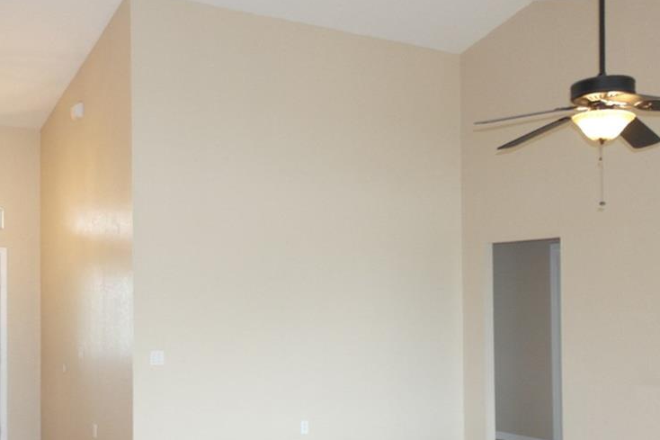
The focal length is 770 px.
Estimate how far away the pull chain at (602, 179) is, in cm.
358.0
